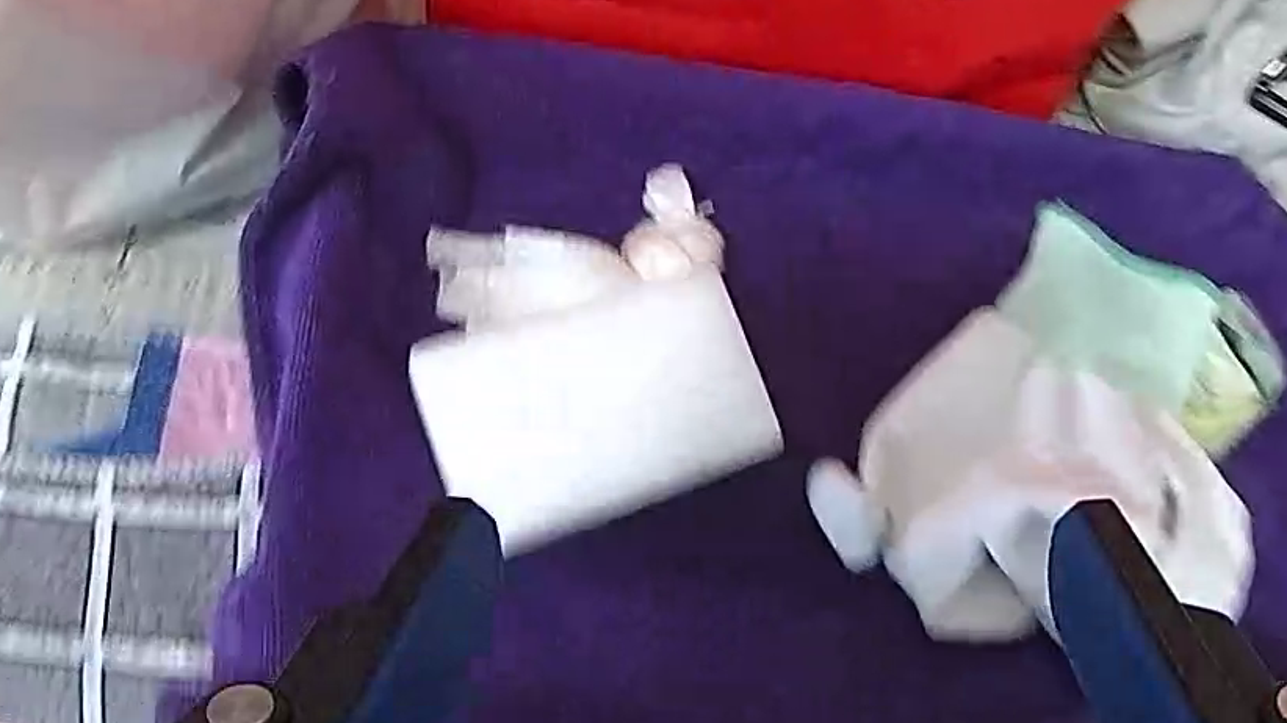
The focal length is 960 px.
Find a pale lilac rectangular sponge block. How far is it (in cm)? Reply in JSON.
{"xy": [600, 424], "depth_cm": 21.6}
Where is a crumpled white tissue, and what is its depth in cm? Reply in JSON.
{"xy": [545, 268], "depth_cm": 25.2}
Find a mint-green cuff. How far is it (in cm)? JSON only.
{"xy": [1115, 320], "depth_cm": 28.8}
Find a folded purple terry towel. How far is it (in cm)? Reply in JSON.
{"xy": [796, 636], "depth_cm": 23.4}
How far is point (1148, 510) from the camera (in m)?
0.236
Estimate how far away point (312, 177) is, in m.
0.221
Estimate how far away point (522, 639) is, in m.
0.209
